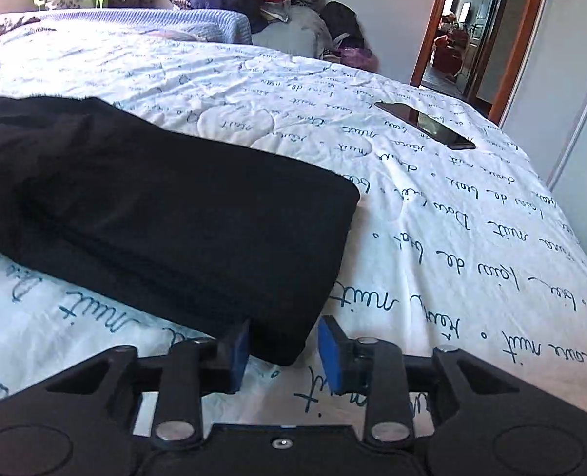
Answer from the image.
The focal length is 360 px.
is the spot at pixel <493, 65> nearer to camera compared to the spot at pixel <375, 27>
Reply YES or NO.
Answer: NO
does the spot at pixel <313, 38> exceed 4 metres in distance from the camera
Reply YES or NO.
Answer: NO
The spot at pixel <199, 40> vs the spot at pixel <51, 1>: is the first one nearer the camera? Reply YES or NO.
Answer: YES
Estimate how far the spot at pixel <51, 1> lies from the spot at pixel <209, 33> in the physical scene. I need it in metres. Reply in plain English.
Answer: 1.79 metres or so.
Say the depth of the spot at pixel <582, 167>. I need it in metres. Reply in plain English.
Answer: It's about 0.62 metres away.
